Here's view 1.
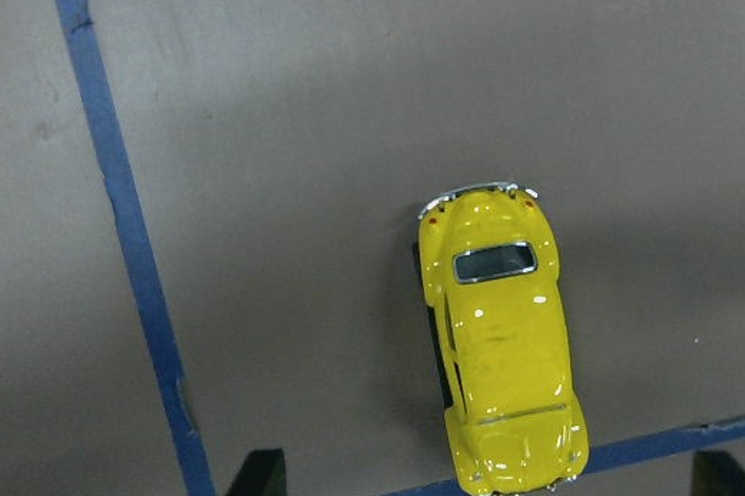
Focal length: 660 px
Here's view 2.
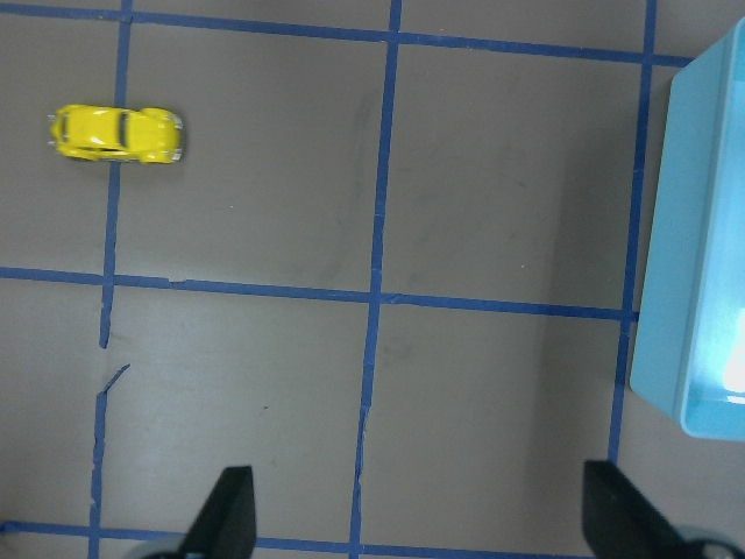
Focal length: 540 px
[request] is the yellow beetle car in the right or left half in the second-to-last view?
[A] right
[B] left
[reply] [A] right
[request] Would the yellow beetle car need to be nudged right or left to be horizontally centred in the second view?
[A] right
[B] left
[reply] [A] right
